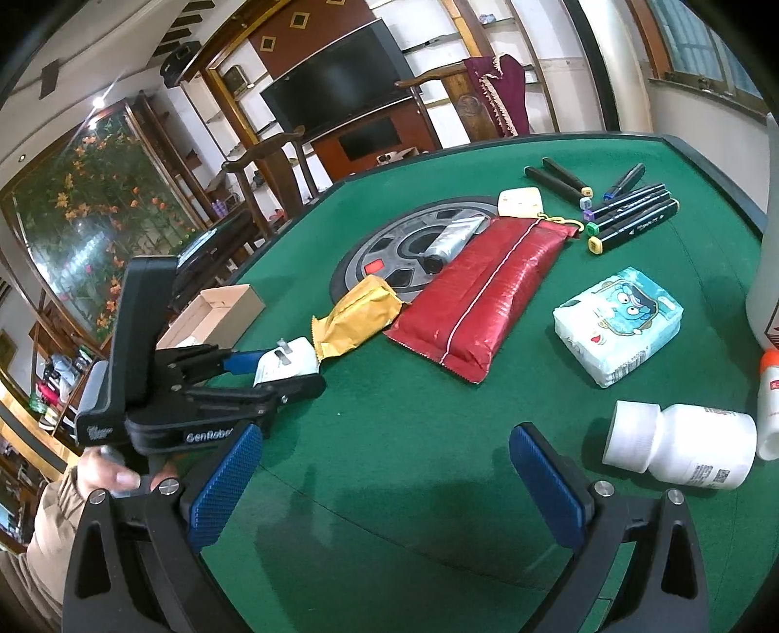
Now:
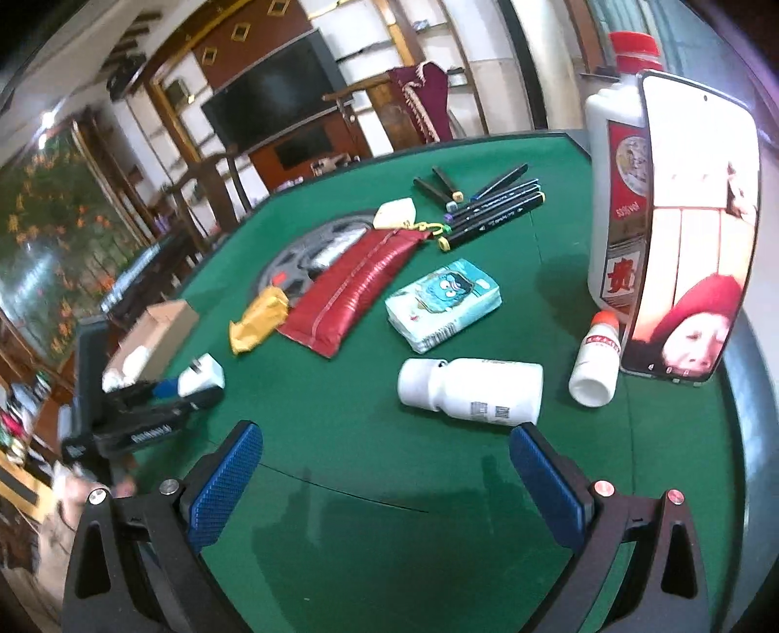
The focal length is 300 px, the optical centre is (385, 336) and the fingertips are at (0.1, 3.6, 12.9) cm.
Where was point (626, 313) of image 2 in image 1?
out of view
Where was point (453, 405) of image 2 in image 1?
[674, 468]
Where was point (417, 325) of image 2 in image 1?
[602, 350]
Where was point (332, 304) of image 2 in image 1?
[472, 306]
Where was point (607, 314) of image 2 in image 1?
[776, 355]
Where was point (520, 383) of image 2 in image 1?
[740, 440]
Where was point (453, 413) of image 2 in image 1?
[667, 476]
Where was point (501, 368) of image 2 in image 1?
[725, 421]
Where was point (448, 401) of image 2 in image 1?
[670, 463]
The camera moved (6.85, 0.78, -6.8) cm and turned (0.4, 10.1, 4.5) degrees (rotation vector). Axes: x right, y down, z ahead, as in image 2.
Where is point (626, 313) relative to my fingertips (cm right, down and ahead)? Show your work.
Match in image 1: out of view, so can't triangulate
Depth ~ 14.9 cm
Right of the camera ~ 15.9 cm
Down from the camera ~ -1.5 cm
Offset = (right, down, depth) - fingertips = (15.9, -1.5, 14.9) - (0.1, 3.6, 12.9) = (15.8, -5.1, 2.0) cm
Is that point where the fingertips would close? no
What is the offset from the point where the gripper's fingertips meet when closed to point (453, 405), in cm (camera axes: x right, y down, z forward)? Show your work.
Match in image 1: (674, 468)
Lens distortion: too large to triangulate
Depth ~ 15.3 cm
Right of the camera ~ 3.6 cm
Down from the camera ~ 3.7 cm
Offset = (right, down, depth) - fingertips = (3.6, 3.7, 15.3) - (0.1, 3.6, 12.9) = (3.5, 0.1, 2.4) cm
Is that point where the fingertips would close? no
